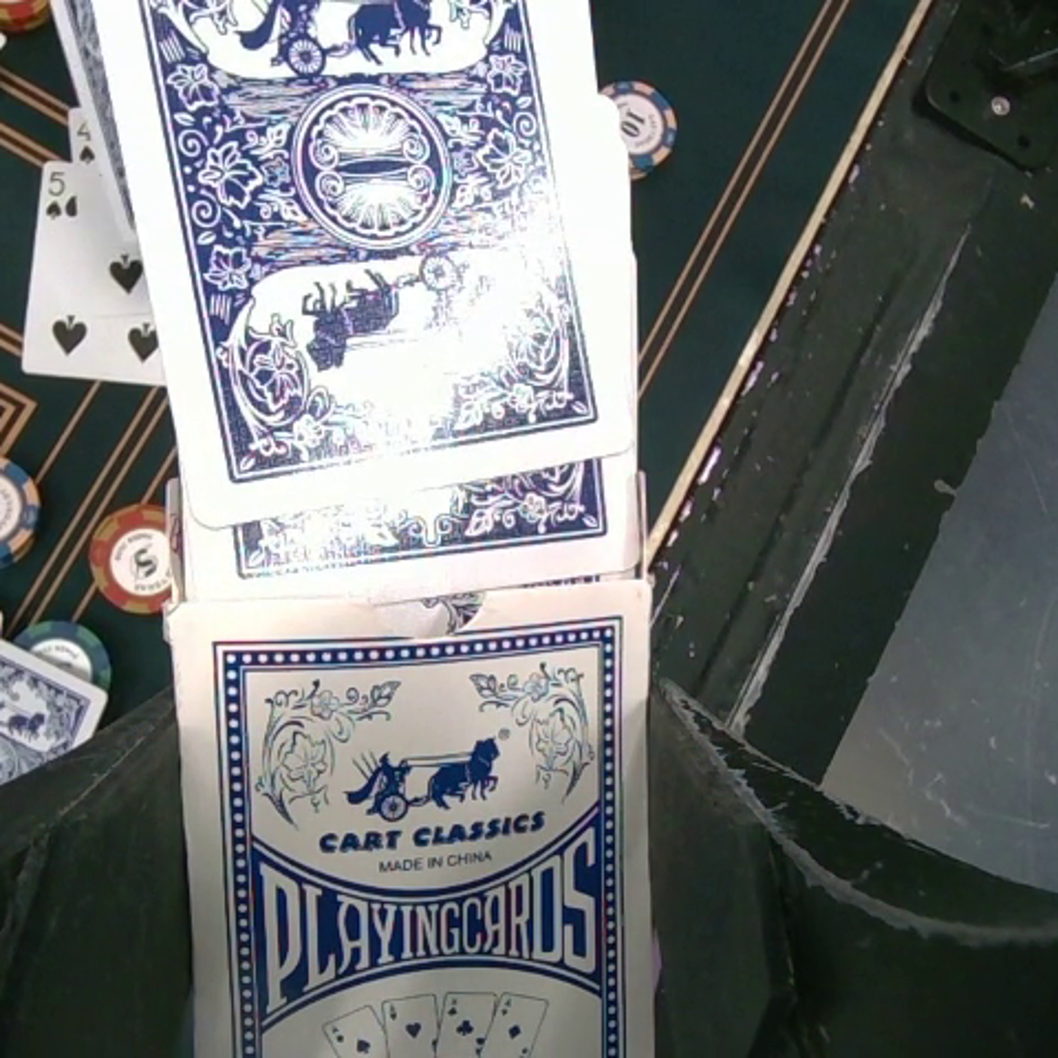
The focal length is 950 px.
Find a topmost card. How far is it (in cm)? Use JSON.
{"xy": [386, 263], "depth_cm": 12.2}
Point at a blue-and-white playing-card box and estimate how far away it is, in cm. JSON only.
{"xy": [400, 721], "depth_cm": 12.0}
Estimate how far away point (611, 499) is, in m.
0.131
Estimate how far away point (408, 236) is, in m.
0.122
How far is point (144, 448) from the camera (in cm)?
37.9
